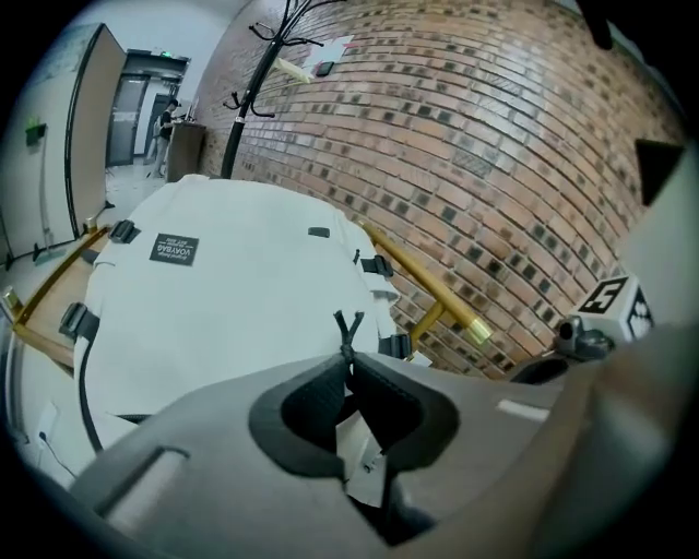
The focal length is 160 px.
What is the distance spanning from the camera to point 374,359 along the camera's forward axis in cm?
9.4

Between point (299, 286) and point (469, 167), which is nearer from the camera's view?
point (299, 286)

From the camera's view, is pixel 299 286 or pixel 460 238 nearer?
pixel 299 286

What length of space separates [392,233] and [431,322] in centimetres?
40.5

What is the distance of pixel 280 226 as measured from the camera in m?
0.183

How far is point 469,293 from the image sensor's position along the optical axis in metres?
0.486

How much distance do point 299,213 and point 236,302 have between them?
0.148 m

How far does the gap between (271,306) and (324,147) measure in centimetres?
78.3

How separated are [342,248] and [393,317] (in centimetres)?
52.6

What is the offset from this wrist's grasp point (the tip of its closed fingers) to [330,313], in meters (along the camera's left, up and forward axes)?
(0.026, 0.018, 0.042)

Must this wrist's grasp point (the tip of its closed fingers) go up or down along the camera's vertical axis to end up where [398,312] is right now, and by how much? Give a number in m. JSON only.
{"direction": "down", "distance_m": 0.095}

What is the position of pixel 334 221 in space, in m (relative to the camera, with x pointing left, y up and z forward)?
(0.023, 0.087, 0.252)

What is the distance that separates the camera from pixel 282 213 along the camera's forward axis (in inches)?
7.84

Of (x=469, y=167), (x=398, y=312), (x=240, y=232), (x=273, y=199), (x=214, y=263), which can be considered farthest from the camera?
(x=398, y=312)

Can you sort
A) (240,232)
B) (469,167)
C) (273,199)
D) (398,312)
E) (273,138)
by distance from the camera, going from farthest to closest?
(273,138)
(398,312)
(469,167)
(273,199)
(240,232)

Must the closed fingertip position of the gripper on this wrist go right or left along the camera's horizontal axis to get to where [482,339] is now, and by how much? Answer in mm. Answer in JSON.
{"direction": "right", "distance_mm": 165}

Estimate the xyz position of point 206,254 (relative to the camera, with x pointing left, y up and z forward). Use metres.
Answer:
(0.130, 0.019, 0.123)

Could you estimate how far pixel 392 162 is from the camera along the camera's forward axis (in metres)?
0.510

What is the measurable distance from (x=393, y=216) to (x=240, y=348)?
0.583 meters

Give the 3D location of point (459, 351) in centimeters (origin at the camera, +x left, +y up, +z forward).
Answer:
(-42.8, -29.2, 53.9)

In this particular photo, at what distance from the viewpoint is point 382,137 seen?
497 mm

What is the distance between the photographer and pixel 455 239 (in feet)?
1.554

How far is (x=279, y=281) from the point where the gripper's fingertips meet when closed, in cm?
9.5

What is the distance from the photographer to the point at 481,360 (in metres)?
0.496

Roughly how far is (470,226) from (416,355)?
21.30 inches

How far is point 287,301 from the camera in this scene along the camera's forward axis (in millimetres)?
140

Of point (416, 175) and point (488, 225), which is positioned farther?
point (416, 175)
